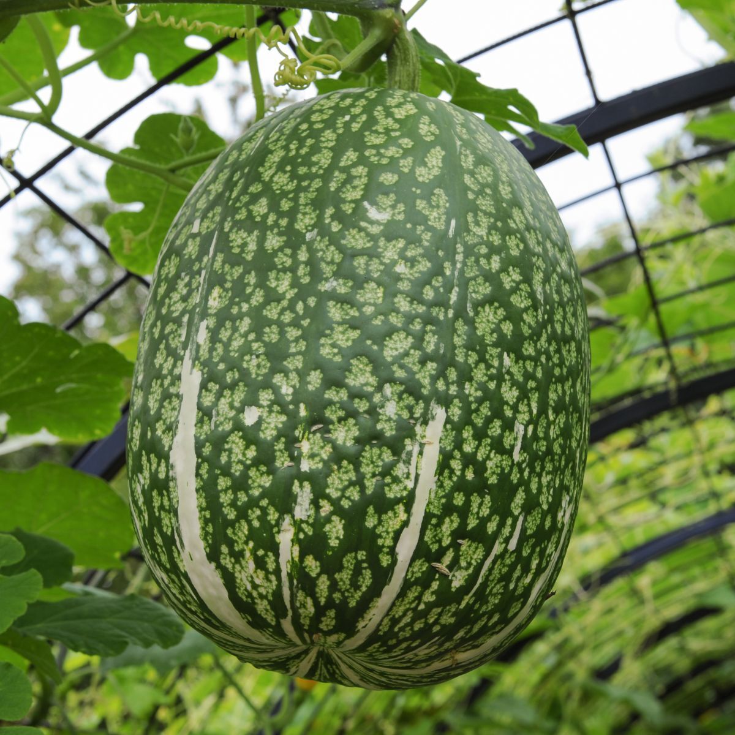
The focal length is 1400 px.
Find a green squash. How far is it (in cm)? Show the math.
Position in the image: (361, 393)
Edges: (339, 680), (383, 93)
Span in pixels = √((383 − 339)² + (680 − 93)²) = 589 px
Real span ≈ 24.5 cm
Distance from the camera = focal length × real span / span in pixels = 1400 × 24.5 / 589 = 58.2 cm
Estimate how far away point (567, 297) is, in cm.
62.5
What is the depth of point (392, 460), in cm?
55.5
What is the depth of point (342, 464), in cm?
55.3
